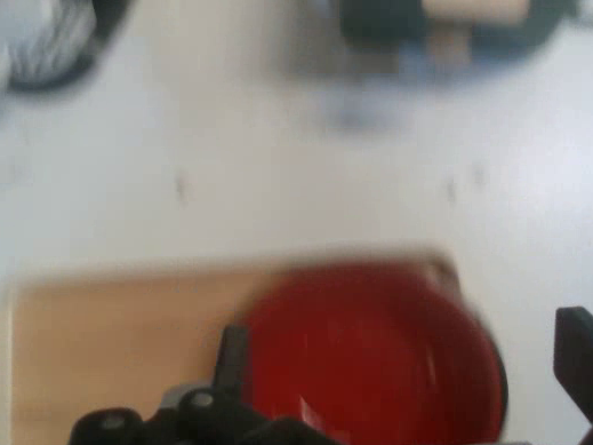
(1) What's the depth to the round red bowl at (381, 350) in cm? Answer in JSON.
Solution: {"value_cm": 43.9}
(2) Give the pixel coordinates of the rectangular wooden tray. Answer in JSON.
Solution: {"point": [111, 346]}
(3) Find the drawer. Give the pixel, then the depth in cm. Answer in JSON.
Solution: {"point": null, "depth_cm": null}
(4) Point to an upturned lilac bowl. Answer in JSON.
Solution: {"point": null}
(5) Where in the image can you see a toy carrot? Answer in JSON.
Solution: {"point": null}
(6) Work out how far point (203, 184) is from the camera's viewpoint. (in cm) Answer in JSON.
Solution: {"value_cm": 46.6}
